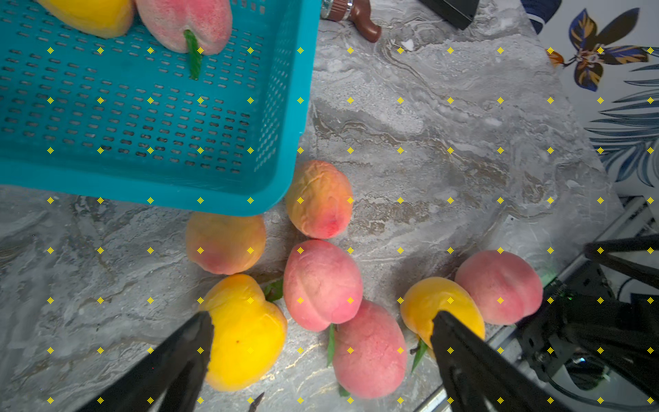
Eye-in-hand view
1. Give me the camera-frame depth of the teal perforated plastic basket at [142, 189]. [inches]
Roughly 5.5 inches.
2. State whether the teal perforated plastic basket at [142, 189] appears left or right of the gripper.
Left.
